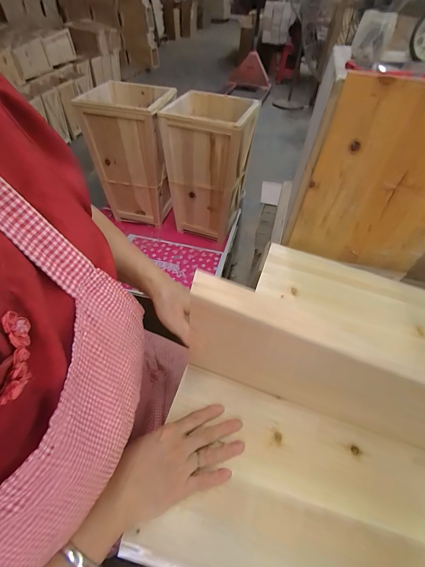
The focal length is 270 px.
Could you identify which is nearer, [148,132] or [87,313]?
[87,313]

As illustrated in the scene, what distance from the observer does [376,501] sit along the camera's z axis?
0.346 m

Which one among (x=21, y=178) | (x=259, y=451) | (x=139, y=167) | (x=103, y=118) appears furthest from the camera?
(x=139, y=167)

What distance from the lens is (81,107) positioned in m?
0.814

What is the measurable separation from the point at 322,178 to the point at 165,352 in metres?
0.473

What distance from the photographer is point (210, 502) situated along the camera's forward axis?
336mm

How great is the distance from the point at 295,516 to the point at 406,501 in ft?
0.482

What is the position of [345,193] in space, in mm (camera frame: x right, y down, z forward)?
(273, -185, 549)

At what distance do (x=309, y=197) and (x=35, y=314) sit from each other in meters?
0.554

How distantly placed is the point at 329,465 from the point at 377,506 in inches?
2.57

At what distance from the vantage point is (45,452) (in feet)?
0.573

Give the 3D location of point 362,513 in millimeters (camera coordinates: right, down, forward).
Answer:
(189, 289, 337)

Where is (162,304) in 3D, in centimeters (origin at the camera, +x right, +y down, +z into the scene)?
(-6.7, 2.8, 35.3)

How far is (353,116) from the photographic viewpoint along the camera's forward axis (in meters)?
0.442

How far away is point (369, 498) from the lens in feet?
1.139

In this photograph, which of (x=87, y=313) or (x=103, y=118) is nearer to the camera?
(x=87, y=313)

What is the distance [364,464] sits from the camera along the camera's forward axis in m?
0.371

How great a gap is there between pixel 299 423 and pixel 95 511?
28.1 centimetres

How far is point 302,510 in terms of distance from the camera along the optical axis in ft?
1.106

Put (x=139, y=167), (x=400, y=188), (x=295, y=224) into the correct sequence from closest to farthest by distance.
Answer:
(x=400, y=188) → (x=295, y=224) → (x=139, y=167)

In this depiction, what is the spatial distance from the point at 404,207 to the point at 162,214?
85.2 cm

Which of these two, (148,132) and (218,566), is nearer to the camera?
(218,566)

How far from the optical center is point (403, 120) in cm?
42.6
